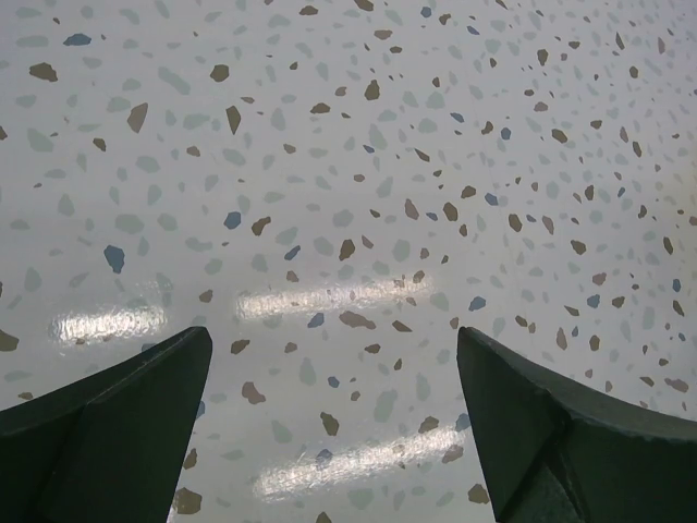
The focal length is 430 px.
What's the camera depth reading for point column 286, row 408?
About 31.5cm.
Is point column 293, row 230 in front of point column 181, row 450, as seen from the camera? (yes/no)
No.
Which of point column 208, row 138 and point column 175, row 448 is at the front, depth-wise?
Point column 175, row 448.
